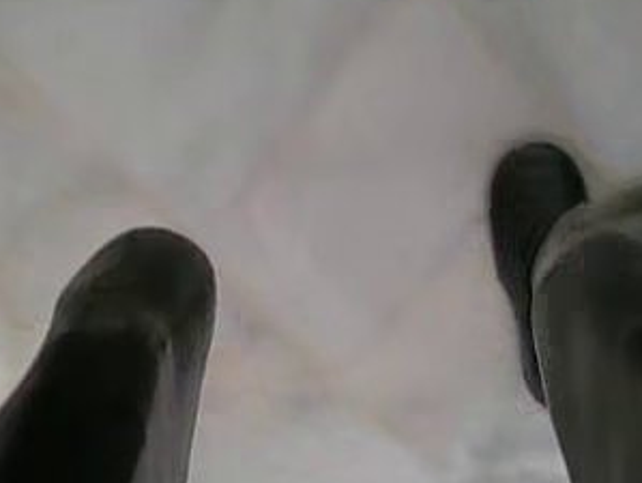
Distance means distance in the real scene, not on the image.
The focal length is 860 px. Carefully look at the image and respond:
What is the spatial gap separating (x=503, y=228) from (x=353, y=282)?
0.117m

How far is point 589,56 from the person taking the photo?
58.5cm

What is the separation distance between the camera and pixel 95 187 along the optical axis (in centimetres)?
64.3

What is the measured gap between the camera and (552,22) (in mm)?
583

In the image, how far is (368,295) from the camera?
635mm

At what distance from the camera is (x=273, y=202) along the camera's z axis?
630 millimetres

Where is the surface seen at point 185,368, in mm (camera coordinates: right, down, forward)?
(-15, 15, 99)

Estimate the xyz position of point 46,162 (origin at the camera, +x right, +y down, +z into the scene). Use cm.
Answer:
(-20.6, -5.9, 64.3)

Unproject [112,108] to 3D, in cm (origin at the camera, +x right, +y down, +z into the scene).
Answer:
(-15.2, -9.7, 62.9)

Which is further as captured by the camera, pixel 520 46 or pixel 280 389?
pixel 280 389

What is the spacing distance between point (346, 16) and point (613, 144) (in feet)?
0.670

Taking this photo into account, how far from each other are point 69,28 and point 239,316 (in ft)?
0.802

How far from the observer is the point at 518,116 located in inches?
23.54

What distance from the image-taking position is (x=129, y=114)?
628 mm

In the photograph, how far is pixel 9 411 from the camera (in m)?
0.085

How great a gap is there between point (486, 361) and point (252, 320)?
0.177 metres

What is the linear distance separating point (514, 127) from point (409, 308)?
150 mm

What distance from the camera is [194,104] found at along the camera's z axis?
621 mm

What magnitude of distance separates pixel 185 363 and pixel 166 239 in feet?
0.051
